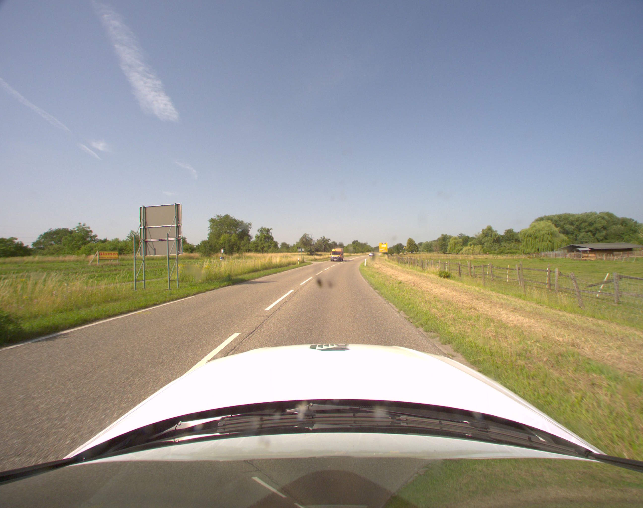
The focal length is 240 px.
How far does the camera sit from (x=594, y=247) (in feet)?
210

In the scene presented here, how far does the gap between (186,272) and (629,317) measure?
19.6m

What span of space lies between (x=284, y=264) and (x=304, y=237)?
1972 inches

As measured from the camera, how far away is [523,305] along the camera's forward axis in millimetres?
8641

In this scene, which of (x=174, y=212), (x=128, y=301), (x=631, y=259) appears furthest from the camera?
(x=631, y=259)

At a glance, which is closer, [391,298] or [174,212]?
[391,298]

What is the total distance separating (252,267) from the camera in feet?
67.5

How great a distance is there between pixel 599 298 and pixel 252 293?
15.9 meters

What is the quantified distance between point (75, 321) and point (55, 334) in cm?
66

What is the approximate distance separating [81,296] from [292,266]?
64.7 ft

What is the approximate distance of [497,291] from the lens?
1231 cm

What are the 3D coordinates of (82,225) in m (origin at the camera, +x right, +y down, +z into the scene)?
(-71.25, -7.72, 70.47)

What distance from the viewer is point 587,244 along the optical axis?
65.7 m

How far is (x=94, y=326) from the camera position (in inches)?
208

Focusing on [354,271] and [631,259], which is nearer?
[354,271]

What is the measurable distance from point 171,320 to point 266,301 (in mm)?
2883

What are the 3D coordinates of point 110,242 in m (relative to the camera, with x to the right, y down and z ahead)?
(-57.42, -2.66, 63.93)

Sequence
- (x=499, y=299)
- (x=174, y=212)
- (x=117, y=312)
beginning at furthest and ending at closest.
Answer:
(x=174, y=212) > (x=499, y=299) > (x=117, y=312)

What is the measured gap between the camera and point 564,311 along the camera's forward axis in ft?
27.4

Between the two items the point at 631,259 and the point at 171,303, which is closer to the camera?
the point at 171,303

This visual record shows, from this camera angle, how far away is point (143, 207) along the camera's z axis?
11668mm

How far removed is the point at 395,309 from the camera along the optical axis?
22.0 ft

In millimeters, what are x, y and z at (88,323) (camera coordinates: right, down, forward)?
(-5399, 1599, 5469)
